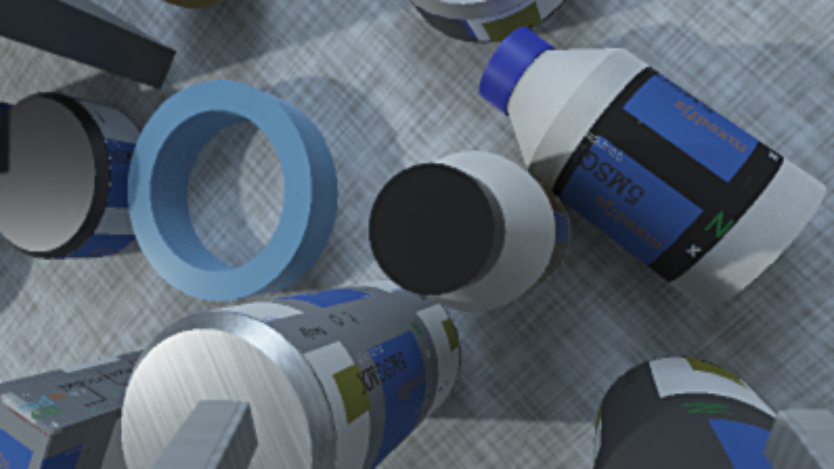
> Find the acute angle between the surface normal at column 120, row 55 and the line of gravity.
90 deg.
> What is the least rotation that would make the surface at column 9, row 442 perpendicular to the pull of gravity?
0 deg.
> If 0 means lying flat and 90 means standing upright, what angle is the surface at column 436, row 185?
0 deg.
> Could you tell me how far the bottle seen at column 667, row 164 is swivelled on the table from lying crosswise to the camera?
39 deg.
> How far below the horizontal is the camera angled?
70 deg.
